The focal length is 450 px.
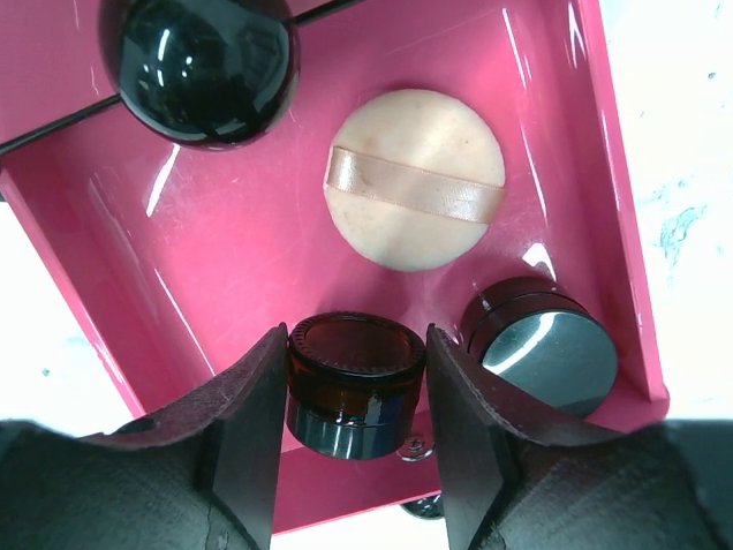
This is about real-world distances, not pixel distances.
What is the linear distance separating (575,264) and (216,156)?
13.3 cm

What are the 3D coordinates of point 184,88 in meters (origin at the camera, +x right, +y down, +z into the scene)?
(-0.027, -0.027, 0.066)

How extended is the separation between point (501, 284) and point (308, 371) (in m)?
0.08

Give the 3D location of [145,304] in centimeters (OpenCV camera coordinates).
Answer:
(-8.1, 1.1, 16.5)

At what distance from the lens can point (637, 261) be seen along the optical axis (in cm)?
13.8

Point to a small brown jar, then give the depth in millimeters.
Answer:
(353, 385), 125 millimeters

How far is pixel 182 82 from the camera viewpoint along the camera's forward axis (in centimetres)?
6.5

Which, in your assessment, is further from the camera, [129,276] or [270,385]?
[129,276]

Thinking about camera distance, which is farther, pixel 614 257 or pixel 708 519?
pixel 614 257

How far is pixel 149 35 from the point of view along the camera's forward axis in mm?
63

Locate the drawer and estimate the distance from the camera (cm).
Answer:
(228, 253), 16.7 cm

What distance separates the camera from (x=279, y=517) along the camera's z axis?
0.16 meters

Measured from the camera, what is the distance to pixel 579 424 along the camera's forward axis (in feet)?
0.24

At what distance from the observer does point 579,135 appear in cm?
13.7

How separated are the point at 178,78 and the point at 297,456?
0.16 metres

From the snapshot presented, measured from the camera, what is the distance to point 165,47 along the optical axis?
6.3 centimetres

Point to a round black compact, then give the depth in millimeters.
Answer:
[201,62], 65 millimeters

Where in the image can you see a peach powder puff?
(415, 178)

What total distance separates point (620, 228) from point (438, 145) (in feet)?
0.20

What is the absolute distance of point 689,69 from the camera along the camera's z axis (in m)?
0.20

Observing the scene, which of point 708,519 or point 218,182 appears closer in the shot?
point 708,519
